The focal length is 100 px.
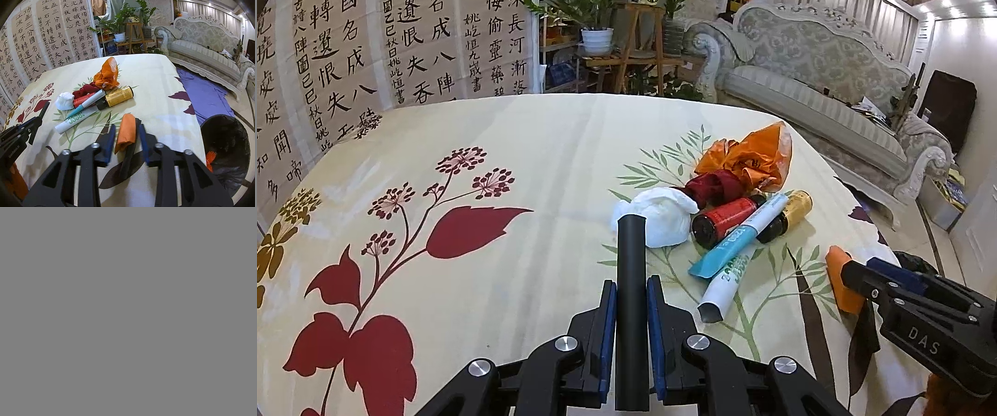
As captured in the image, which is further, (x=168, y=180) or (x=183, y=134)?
(x=183, y=134)

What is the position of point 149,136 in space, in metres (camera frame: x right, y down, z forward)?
(0.021, 0.034, 0.092)

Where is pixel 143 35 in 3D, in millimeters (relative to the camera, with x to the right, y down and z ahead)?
(231, -946, 1144)

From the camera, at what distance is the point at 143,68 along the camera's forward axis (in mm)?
276

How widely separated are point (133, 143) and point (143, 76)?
0.578ft

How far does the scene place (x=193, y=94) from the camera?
1013 mm

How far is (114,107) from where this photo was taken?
18.4cm

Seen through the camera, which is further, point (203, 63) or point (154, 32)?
point (154, 32)

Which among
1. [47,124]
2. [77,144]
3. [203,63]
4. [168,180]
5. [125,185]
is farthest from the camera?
[203,63]

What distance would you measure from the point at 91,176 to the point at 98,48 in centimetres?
128.8

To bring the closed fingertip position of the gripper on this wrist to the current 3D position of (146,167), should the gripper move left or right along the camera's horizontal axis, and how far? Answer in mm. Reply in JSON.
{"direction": "right", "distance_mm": 23}

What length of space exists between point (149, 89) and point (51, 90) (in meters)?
0.32

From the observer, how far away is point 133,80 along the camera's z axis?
23.8 cm

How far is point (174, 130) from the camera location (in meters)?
0.13

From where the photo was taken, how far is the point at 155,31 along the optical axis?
4.340ft

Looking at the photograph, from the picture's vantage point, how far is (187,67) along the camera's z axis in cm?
130.7

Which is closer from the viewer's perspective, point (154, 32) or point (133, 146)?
point (133, 146)

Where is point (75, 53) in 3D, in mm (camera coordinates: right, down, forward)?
(-589, -559, 884)

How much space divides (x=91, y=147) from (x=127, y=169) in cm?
5.8

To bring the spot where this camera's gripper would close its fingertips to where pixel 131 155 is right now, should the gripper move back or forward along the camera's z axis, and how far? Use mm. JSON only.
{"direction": "back", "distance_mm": 18}

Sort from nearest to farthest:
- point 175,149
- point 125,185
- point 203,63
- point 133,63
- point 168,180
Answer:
point 168,180, point 125,185, point 175,149, point 133,63, point 203,63

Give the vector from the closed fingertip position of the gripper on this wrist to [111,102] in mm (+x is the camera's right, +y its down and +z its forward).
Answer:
(-30, -37, 45)

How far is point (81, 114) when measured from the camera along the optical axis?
0.548 ft

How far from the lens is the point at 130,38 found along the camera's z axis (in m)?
1.11

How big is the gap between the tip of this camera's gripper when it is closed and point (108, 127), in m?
0.04

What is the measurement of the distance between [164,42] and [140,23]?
559mm

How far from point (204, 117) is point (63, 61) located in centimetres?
161.5
